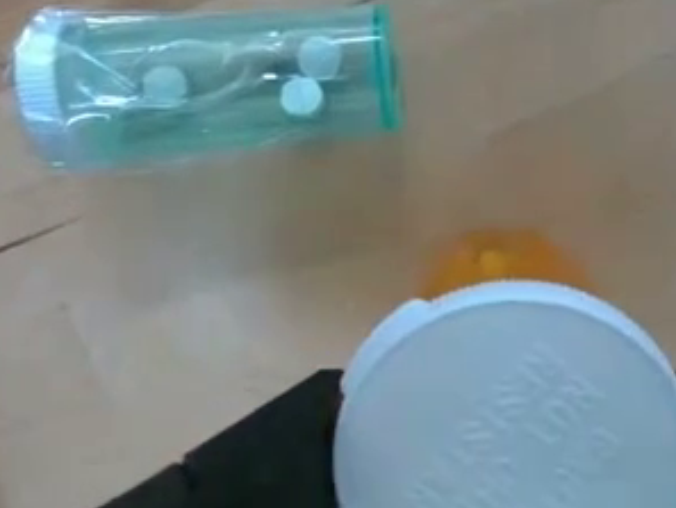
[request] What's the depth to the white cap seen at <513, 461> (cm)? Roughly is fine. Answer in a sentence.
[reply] The white cap seen at <513, 461> sits 9 cm from the camera.
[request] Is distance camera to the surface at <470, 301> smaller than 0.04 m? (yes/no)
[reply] No.
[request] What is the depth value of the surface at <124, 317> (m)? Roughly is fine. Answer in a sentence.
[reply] The distance from the camera to the surface at <124, 317> is 0.17 m.
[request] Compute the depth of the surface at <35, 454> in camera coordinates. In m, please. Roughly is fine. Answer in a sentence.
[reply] From where the picture was taken, the surface at <35, 454> is about 0.18 m away.
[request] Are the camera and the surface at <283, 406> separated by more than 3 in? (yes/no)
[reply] Yes.
